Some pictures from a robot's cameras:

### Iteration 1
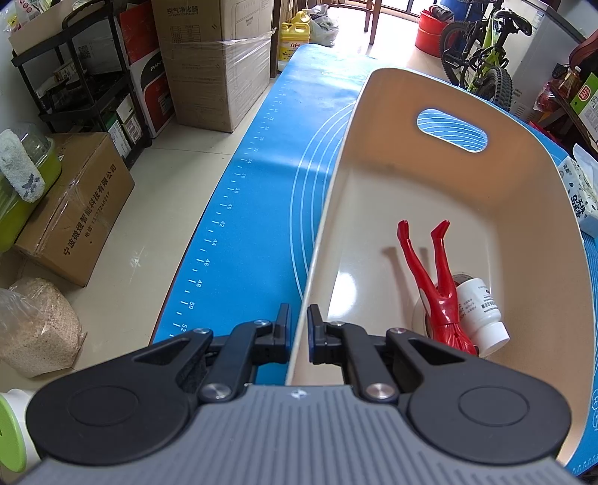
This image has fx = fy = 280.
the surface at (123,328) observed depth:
60.2 centimetres
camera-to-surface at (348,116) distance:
34.2 centimetres
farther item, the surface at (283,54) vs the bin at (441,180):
The surface at (283,54)

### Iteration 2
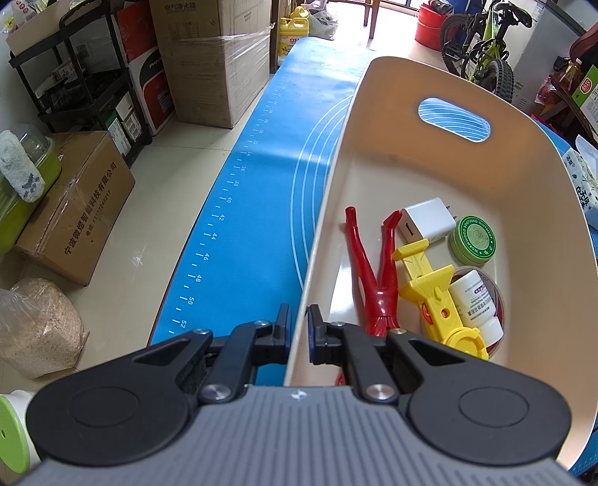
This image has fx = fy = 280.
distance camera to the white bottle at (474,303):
17.9 centimetres

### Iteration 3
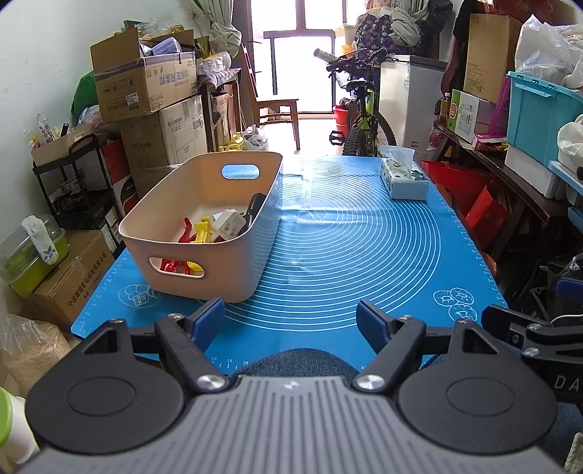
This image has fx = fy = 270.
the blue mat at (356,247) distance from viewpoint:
46.0 centimetres
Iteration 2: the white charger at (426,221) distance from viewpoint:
22.4 centimetres
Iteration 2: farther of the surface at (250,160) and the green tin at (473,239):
The surface at (250,160)
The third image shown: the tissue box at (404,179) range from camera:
55.9 centimetres
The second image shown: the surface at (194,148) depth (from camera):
88.8 centimetres
